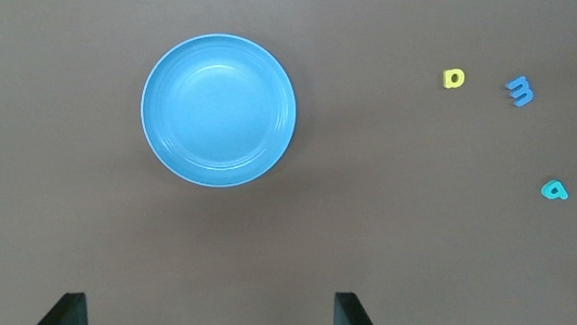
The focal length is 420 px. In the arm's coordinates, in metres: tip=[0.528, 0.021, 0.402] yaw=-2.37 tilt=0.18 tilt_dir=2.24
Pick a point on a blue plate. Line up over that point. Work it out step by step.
Blue plate: at (219, 98)
Spot straight below the gripper: (235, 111)
Error right in the image ~ -0.021 m
Error up in the image ~ 0.019 m
Image right, in the arm's axes = (cos(yaw), sin(yaw)) = (cos(-2.37), sin(-2.37)) = (-0.717, -0.697)
Image up, in the arm's axes = (-sin(yaw), cos(yaw)) = (0.697, -0.717)
Move = error right * image right + error up * image up = -0.021 * (-0.717, -0.697) + 0.019 * (0.697, -0.717) = (0.028, 0.001) m
Goal = tip + move = (0.528, 0.021) + (0.028, 0.001) = (0.556, 0.022) m
Length of the move = sqrt(0.028**2 + 0.001**2) = 0.028 m
Lined up before moving (within 0.02 m)? 0.028 >= 0.02, so no
